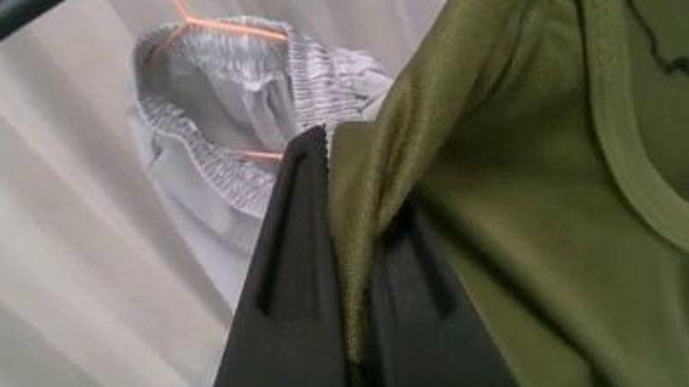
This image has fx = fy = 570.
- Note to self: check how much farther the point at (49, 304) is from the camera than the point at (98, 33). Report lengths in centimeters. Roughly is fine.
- 18 cm
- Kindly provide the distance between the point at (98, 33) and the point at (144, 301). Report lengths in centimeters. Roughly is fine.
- 62 cm
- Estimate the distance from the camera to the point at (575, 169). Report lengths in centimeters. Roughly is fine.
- 14 cm
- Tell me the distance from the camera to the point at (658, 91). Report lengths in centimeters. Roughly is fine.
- 17 cm
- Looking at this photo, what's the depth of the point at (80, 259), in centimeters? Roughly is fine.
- 115 cm
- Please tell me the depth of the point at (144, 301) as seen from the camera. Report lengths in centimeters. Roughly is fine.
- 127 cm
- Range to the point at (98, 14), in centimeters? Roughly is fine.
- 96 cm
